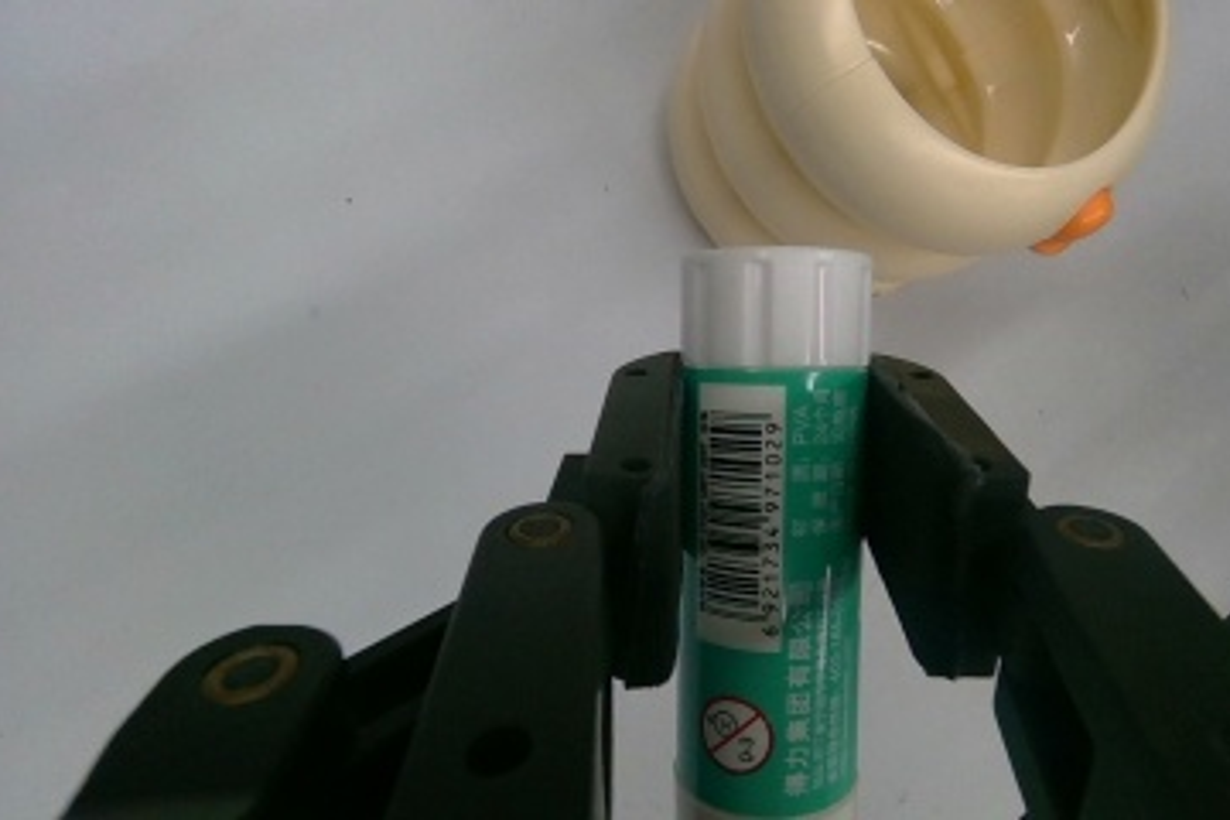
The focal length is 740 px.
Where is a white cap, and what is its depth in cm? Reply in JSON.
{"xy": [773, 305], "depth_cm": 8.1}
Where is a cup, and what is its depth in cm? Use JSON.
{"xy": [927, 128], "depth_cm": 14.4}
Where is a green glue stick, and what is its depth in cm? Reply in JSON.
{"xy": [770, 514], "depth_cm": 8.3}
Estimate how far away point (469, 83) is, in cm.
21.2
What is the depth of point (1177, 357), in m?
0.294
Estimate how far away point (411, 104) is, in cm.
20.7
